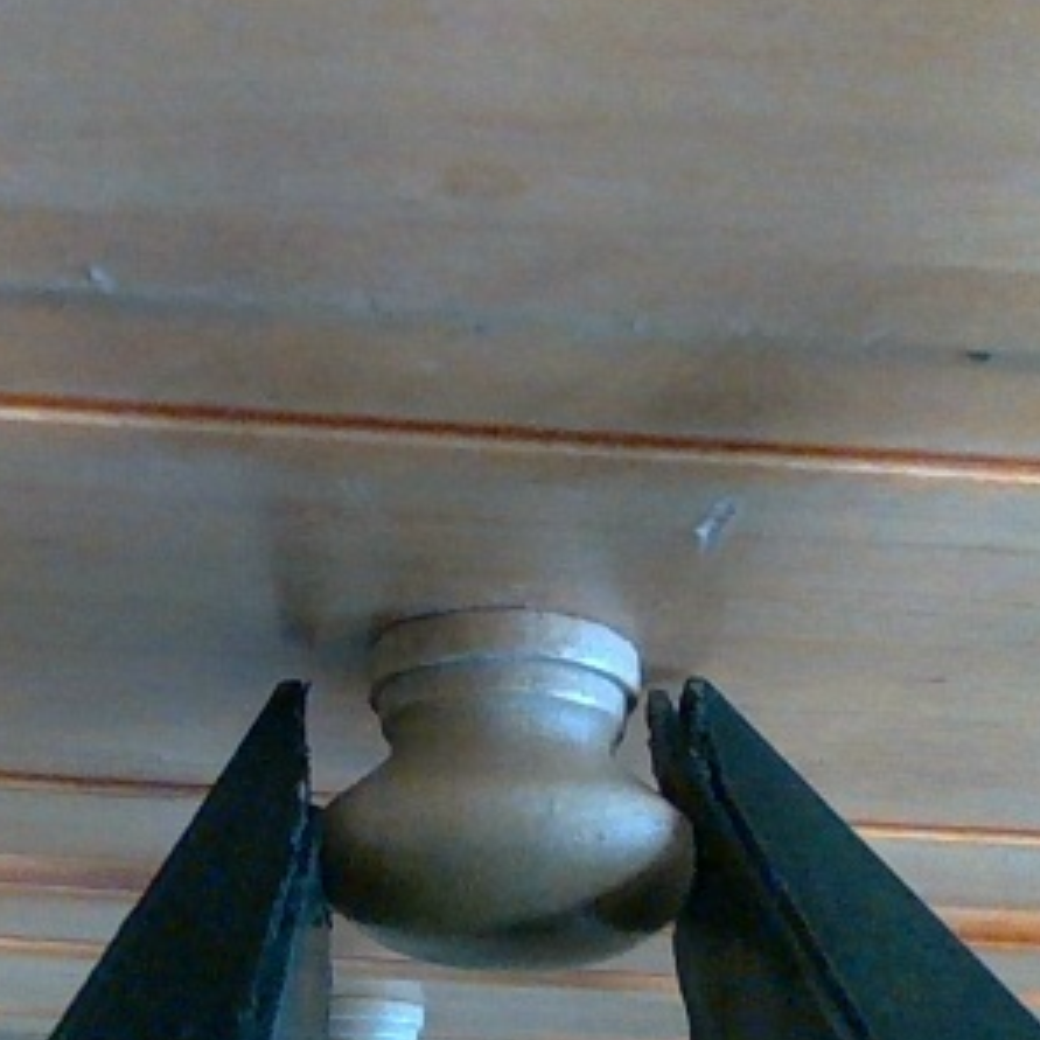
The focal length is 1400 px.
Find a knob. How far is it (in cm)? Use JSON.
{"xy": [502, 845], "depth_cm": 8.0}
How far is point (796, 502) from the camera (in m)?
0.071
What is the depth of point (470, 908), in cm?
8.0
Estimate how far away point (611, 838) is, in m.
0.081
